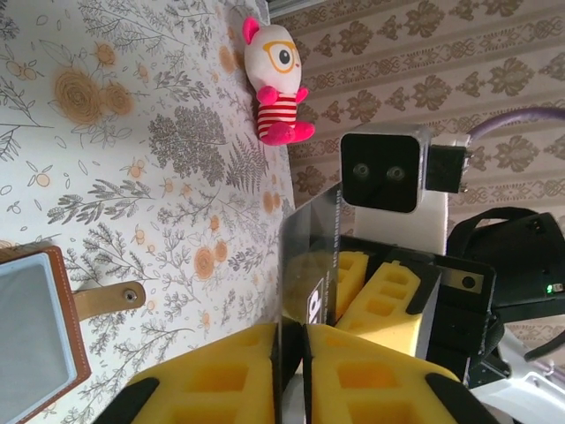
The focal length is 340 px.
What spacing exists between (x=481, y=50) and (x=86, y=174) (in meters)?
0.683

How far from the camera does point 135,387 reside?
6.0 centimetres

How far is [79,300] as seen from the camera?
26.1cm

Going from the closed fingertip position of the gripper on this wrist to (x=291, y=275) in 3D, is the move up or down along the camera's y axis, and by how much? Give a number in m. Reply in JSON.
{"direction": "up", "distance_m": 0.019}

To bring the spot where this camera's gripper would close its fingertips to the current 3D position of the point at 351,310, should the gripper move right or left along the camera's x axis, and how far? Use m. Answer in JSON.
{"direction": "right", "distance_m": 0.024}

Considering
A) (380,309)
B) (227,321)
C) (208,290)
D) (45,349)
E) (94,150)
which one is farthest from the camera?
(227,321)

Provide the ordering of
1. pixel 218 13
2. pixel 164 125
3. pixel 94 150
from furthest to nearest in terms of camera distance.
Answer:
pixel 218 13 → pixel 164 125 → pixel 94 150

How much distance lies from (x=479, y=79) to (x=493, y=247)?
0.543 m

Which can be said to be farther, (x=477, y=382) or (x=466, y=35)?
(x=466, y=35)

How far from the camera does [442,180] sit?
16.6cm

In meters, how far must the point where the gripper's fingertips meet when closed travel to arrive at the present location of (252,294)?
0.442

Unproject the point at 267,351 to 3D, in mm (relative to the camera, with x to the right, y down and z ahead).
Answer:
(-4, 30, 74)

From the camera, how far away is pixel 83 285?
268 mm

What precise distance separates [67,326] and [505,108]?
0.730 meters

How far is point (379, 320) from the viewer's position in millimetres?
126

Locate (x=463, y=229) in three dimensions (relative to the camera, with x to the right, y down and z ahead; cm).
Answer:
(12.6, 1.2, 24.1)

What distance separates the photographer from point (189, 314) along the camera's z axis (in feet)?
1.258

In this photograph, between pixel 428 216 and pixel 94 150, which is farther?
pixel 94 150

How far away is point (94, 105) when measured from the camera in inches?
11.47

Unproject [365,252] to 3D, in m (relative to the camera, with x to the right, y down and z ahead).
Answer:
(0.042, 0.021, 0.183)

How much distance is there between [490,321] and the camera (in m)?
0.241

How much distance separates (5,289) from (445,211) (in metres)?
0.260

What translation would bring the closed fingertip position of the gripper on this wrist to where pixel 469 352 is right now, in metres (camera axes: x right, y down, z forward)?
(0.088, 0.034, 0.072)

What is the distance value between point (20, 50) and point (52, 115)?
4.5 cm

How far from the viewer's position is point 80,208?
0.272m

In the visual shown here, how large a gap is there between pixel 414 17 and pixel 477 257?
609mm

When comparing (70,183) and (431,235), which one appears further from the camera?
(70,183)
